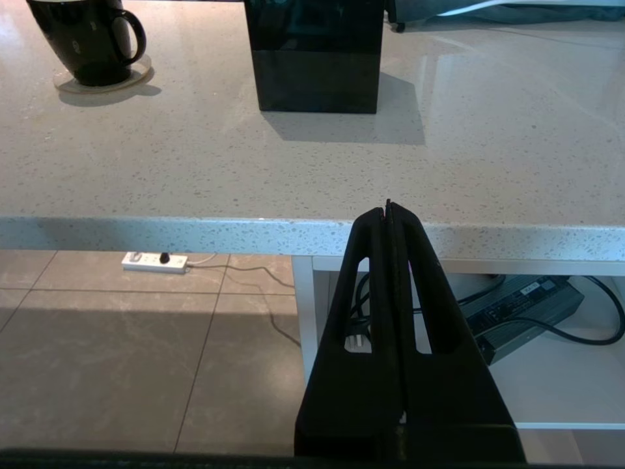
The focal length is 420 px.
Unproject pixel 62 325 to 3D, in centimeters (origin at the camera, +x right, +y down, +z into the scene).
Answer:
(-74.1, 27.1, 131.7)

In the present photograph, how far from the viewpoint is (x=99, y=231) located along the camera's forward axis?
350 mm

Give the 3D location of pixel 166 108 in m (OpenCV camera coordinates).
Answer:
(-0.156, -0.136, 0.469)

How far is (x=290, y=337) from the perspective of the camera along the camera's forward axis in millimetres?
1246

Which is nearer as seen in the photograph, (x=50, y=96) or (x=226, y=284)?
(x=50, y=96)

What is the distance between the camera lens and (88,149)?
0.42 m

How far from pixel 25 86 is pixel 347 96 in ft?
1.23

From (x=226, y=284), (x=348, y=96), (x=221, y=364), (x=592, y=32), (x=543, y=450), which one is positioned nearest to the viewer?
(x=348, y=96)

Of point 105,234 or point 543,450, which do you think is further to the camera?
point 543,450

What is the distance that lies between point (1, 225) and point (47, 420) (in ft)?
3.29

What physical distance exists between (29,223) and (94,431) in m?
0.96

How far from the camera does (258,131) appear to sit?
431mm

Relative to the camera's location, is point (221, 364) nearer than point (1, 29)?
No

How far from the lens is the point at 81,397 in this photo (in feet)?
3.81

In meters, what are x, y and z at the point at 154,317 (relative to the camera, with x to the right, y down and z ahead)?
(-0.473, 0.252, 1.317)

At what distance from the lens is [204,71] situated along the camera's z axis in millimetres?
531

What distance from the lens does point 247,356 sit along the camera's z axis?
3.962 feet

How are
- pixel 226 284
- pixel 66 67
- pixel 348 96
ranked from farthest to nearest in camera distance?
pixel 226 284
pixel 66 67
pixel 348 96

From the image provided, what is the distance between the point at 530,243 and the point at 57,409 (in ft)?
4.09

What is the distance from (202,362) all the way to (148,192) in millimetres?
941

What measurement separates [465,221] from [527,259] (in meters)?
0.07

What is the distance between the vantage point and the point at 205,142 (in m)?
0.42

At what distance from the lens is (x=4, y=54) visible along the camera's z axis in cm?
57.9
